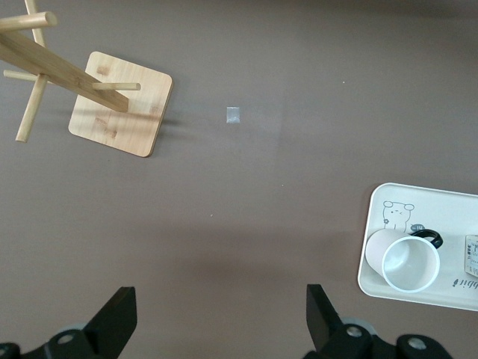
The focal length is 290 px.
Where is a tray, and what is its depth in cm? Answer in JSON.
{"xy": [447, 212], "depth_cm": 54.8}
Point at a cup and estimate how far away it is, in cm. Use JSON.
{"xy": [405, 259], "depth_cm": 55.2}
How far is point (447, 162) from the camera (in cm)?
54.6
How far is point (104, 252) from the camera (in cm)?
55.4
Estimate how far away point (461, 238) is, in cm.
55.1
